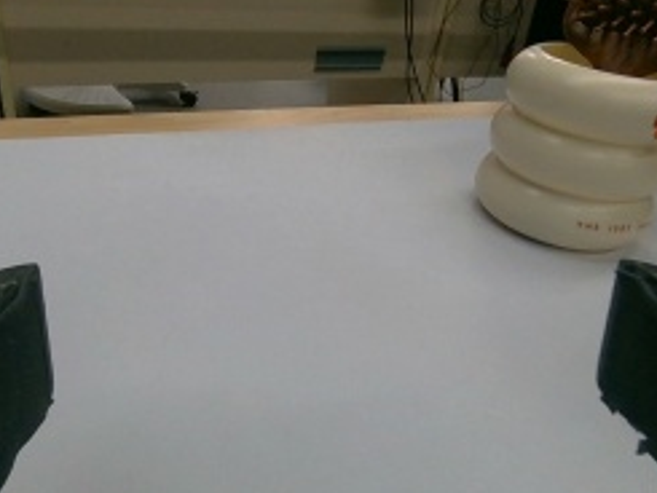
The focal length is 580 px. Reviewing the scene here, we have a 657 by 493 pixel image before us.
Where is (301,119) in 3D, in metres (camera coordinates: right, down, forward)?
(-0.025, -0.113, 0.516)

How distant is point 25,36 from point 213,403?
4.287 feet

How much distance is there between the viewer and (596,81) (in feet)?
1.01

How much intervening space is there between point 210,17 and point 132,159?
1140mm

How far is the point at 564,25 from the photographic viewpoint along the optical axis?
363 mm

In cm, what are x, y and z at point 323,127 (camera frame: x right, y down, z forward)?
(-0.6, -9.6, 47.3)

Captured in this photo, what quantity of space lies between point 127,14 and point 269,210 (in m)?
1.17

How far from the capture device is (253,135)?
43.9 centimetres

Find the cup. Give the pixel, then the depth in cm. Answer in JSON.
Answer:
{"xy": [591, 154], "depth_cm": 32.0}

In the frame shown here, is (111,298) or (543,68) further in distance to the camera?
(543,68)

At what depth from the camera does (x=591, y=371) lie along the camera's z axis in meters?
0.26

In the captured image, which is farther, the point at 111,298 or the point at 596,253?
the point at 596,253

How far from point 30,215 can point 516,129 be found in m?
0.27

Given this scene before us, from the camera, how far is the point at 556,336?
11.12 inches

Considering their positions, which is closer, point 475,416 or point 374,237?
point 475,416

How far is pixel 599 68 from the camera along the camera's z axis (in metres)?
0.35

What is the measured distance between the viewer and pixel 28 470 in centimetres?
17.7

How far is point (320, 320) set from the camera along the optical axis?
0.27m
